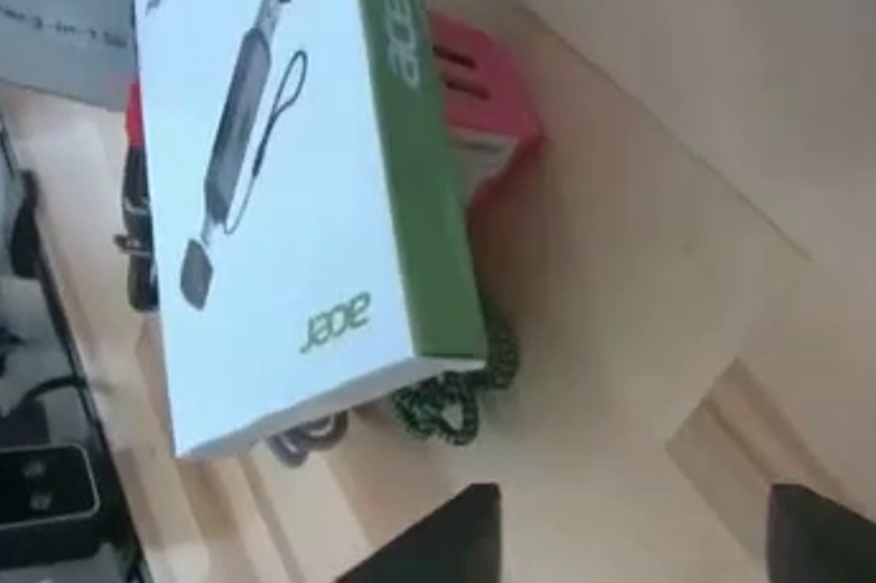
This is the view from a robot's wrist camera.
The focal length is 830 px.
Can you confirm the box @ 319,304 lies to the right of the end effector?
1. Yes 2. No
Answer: 2
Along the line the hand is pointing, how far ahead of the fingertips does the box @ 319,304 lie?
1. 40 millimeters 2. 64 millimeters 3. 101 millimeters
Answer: 1
